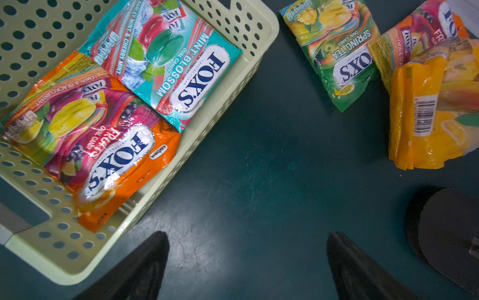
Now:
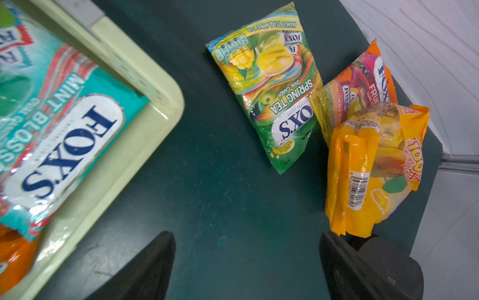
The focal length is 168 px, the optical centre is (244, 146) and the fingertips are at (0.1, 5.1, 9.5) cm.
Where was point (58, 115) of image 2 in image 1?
[196, 57]
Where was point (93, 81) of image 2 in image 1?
[213, 37]
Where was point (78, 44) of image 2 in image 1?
[203, 18]
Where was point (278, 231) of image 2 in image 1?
[340, 167]
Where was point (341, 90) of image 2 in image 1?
[401, 35]
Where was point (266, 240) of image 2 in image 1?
[329, 173]
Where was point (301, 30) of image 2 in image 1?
out of view
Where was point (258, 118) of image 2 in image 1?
[321, 63]
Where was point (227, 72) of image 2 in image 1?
[295, 28]
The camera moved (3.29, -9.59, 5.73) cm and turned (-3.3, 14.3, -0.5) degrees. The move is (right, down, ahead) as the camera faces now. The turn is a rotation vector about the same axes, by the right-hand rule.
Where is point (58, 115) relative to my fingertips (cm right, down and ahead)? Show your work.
In image 1: (196, 57)
Lens distortion: small
Without the rotation = (196, 57) rotated by (3.3, -14.3, 0.5) degrees = (144, 32)
Shift in x = 144 − 58 = 86 px
Pixels from centre = 144 − 244 = -100 px
Depth = (focal length × move right − pixels from centre × move ahead) / shift = (168 × 3.29 − (-100) × 5.73) / 86 = (552.72 − (-573)) / 86 = 1125.72 / 86 = 13.1 cm
Right of the camera ≈ -14.6 cm
Down from the camera ≈ -2.3 cm
From the fingertips = (right, down, depth) − fingertips = (-14.6, -2.3, 13.1) − (0.1, 5.1, 9.5) = (-14.7, -7.4, 3.6) cm
If I closed now, would that point be between the fingertips? no
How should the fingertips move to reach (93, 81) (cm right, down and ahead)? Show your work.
In image 1: (213, 37)
Lens distortion: small
Without the rotation = (213, 37) rotated by (3.3, -14.3, 0.5) degrees = (165, 12)
Shift in x = 165 − 93 = 72 px
Pixels from centre = 165 − 244 = -79 px
Depth = (focal length × move right − pixels from centre × move ahead) / shift = (168 × 3.29 − (-79) × 5.73) / 72 = (552.72 − (-452.67)) / 72 = 1005.39 / 72 = 14.0 cm
Right of the camera ≈ -12.6 cm
Down from the camera ≈ -5.0 cm
From the fingertips = (right, down, depth) − fingertips = (-12.6, -5.0, 14.0) − (0.1, 5.1, 9.5) = (-12.7, -10.1, 4.5) cm
If I closed now, would that point be between the fingertips? no
